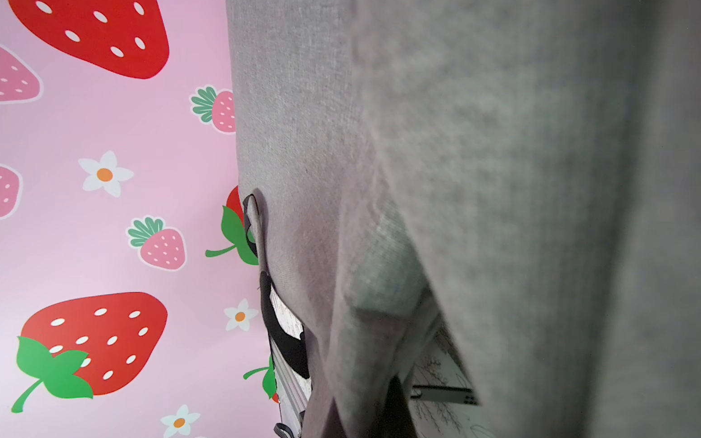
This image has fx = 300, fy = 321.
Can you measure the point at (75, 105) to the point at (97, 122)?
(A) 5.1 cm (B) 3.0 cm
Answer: (B)
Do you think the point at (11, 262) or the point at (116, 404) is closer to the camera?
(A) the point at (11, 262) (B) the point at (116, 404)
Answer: (A)
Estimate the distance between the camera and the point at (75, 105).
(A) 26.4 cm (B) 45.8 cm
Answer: (B)
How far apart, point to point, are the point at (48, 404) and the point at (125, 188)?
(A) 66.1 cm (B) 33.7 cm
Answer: (B)
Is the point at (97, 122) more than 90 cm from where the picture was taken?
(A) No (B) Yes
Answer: (A)
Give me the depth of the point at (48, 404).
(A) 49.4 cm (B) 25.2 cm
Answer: (A)
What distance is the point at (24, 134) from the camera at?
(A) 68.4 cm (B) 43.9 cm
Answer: (B)
